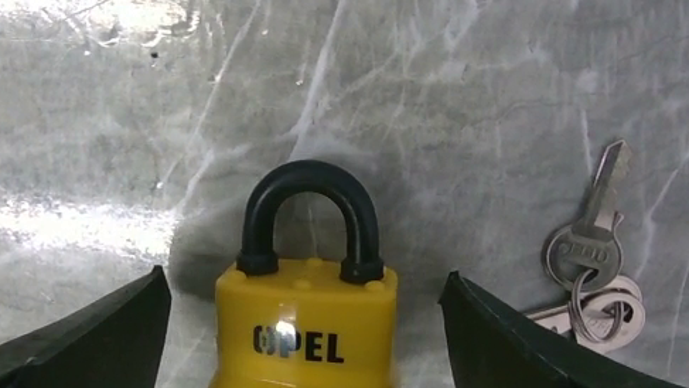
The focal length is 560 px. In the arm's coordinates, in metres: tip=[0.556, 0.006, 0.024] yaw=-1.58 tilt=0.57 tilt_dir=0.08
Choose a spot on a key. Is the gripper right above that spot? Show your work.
Key: pixel (587, 245)
Going straight down, the gripper lands at: (303, 286)
Error right in the image ≈ 0.075 m
Error up in the image ≈ 0.012 m
Image right, in the arm's axes = (cos(yaw), sin(yaw)) = (cos(-1.58), sin(-1.58)) = (-0.009, -1.000)
Image up, in the arm's axes = (-sin(yaw), cos(yaw)) = (1.000, -0.009)
Move = error right × image right + error up × image up = 0.075 × (-0.009, -1.000) + 0.012 × (1.000, -0.009) = (0.011, -0.075) m
Target = tip + move = (0.556, 0.006) + (0.011, -0.075) = (0.567, -0.069) m
Length of the move = √(0.011² + (-0.075)²) = 0.076 m
Lined up (within 0.02 m)? 0.076 ≥ 0.02, so no
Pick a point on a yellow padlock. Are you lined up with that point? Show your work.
Yellow padlock: pixel (304, 370)
Going straight down, the gripper lands at: (303, 286)
Error right in the image ≈ 0.002 m
Error up in the image ≈ -0.012 m
Image right, in the arm's axes = (cos(yaw), sin(yaw)) = (cos(-1.58), sin(-1.58)) = (-0.009, -1.000)
Image up, in the arm's axes = (-sin(yaw), cos(yaw)) = (1.000, -0.009)
Move = error right × image right + error up × image up = 0.002 × (-0.009, -1.000) + (-0.012) × (1.000, -0.009) = (-0.012, -0.002) m
Target = tip + move = (0.556, 0.006) + (-0.012, -0.002) = (0.544, 0.004) m
Length of the move = √((-0.012)² + (-0.002)²) = 0.012 m
Lined up (within 0.02 m)? 0.012 < 0.02, so yes
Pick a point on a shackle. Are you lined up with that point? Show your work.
Shackle: pixel (299, 177)
Going straight down, the gripper lands at: (303, 286)
Error right in the image ≈ 0.000 m
Error up in the image ≈ 0.031 m
Image right, in the arm's axes = (cos(yaw), sin(yaw)) = (cos(-1.58), sin(-1.58)) = (-0.009, -1.000)
Image up, in the arm's axes = (-sin(yaw), cos(yaw)) = (1.000, -0.009)
Move = error right × image right + error up × image up = 0.000 × (-0.009, -1.000) + 0.031 × (1.000, -0.009) = (0.031, 0.000) m
Target = tip + move = (0.556, 0.006) + (0.031, 0.000) = (0.587, 0.006) m
Length of the move = √(0.031² + 0.000²) = 0.031 m
Lined up (within 0.02 m)? 0.031 ≥ 0.02, so no
